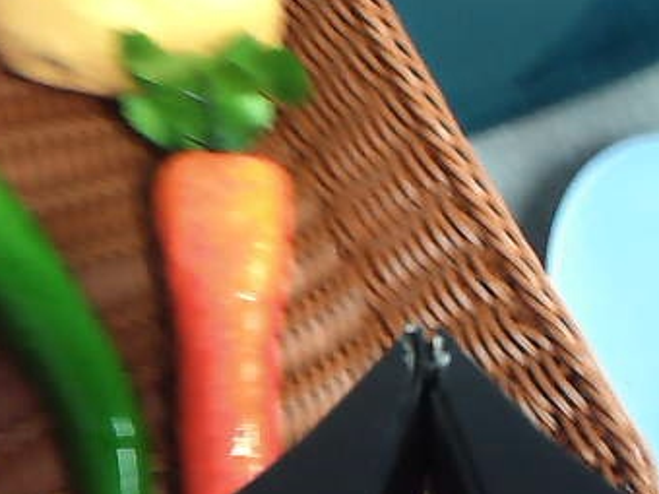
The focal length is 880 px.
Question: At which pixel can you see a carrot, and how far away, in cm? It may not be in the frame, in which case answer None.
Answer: (227, 299), 25.9 cm

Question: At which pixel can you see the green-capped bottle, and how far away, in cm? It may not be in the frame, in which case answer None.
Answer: None

